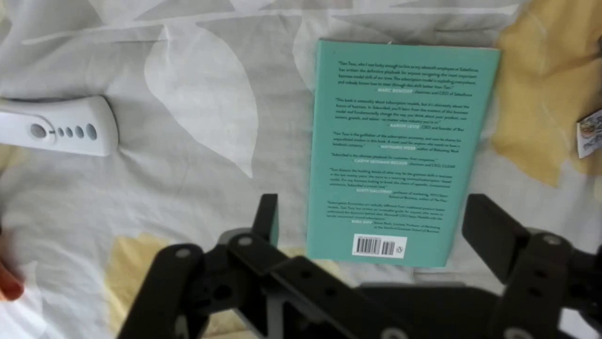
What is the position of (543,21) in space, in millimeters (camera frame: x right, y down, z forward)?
(212, -132, 306)

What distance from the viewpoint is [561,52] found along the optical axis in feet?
1.037

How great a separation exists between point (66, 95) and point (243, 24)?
19.5 cm

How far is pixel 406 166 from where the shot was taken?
35.6cm

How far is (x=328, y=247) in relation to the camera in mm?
399

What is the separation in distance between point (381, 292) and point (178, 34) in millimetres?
313

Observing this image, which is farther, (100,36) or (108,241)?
(108,241)

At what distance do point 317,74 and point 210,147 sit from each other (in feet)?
0.447

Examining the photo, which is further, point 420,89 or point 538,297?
point 420,89

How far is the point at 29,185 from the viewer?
0.394 metres

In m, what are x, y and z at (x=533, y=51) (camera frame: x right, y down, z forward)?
(0.210, -0.110, 0.317)

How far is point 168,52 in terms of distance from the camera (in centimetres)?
33.0

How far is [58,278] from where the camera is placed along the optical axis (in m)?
0.446

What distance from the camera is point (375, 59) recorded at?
0.317 meters

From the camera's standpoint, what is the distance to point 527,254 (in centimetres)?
10.1

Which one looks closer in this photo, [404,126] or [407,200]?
[404,126]

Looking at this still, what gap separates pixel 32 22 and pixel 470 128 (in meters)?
0.426

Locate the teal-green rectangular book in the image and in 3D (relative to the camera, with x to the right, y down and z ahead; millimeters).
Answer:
(394, 155), at (93, -15, 352)
